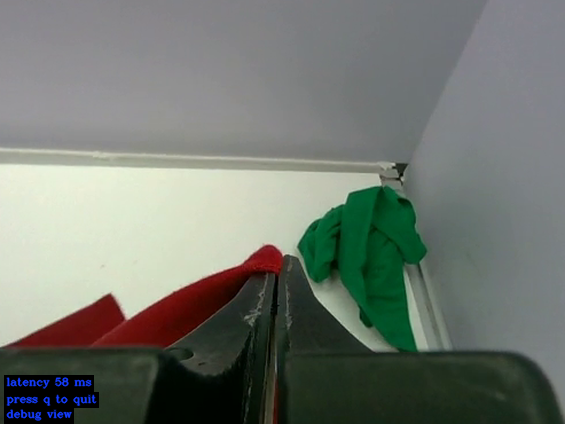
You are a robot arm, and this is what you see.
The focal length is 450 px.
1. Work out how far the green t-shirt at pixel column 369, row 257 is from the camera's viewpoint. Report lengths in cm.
62.4
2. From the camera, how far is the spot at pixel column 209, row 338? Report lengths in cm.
8.4
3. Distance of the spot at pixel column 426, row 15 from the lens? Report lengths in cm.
61.7
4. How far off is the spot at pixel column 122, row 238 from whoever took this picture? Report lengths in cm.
67.4
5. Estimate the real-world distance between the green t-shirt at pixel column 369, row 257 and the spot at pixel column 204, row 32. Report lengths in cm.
38.5
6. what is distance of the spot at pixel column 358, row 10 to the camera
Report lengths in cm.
60.7
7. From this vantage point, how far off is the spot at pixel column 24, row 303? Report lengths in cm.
59.5
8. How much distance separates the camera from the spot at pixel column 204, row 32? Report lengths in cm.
62.4
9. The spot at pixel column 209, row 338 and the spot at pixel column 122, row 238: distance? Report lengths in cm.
63.0
